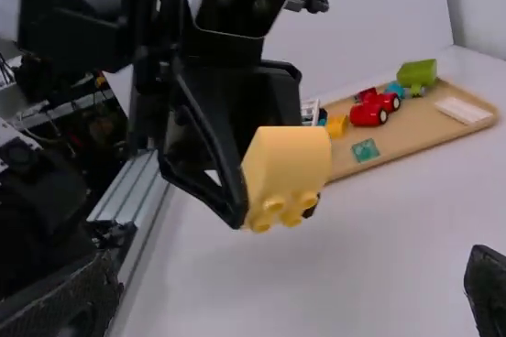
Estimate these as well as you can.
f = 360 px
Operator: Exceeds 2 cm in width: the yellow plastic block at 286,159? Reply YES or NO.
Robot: YES
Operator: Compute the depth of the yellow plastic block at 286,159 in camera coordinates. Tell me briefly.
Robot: In camera coordinates, the yellow plastic block at 286,159 has a depth of 0.139 m.
